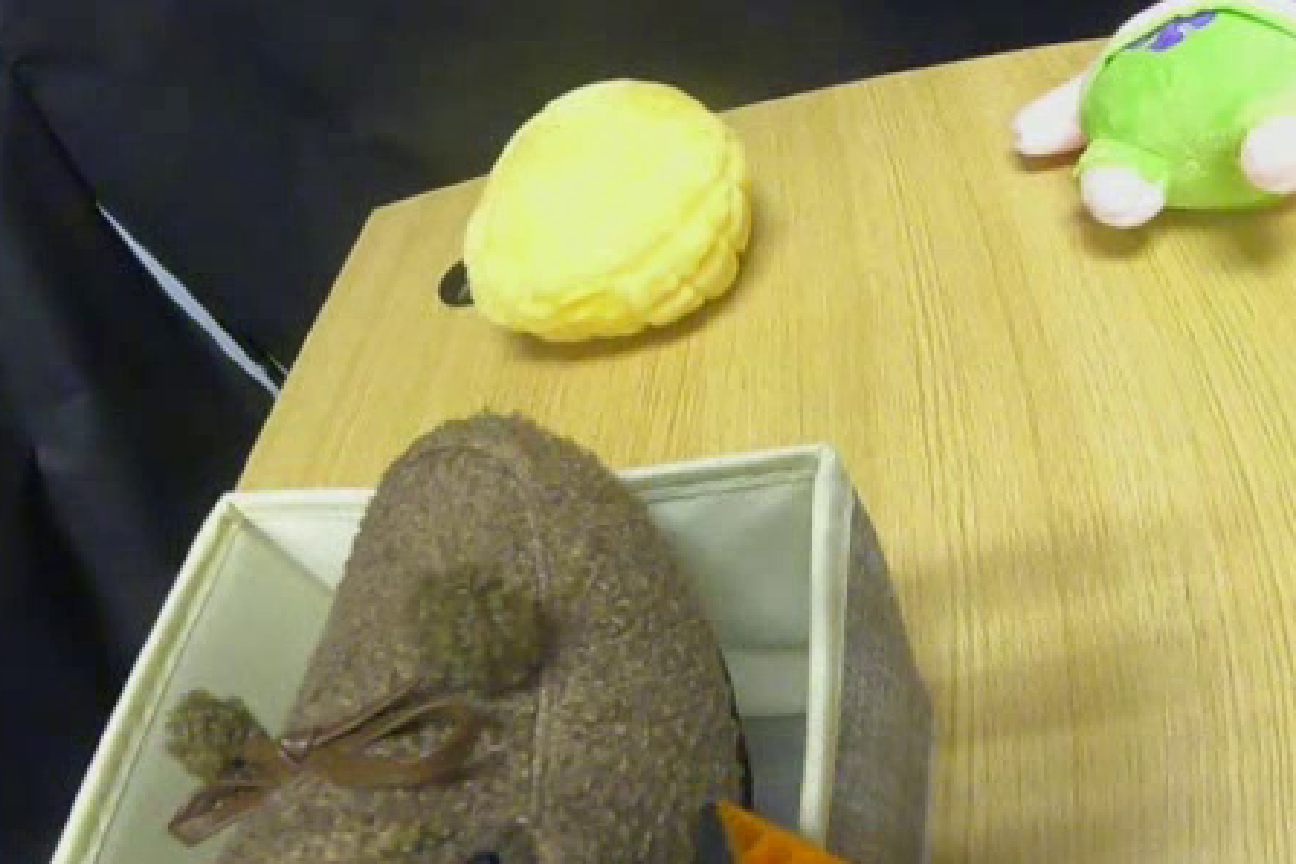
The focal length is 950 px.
Tell me: the round yellow plush toy at [619, 195] or the green-and-pink plush toy at [1198, 102], which is nearer the camera?
the green-and-pink plush toy
30 cm wide hole, the round yellow plush toy at [619, 195] pass or not
(yes/no)
yes
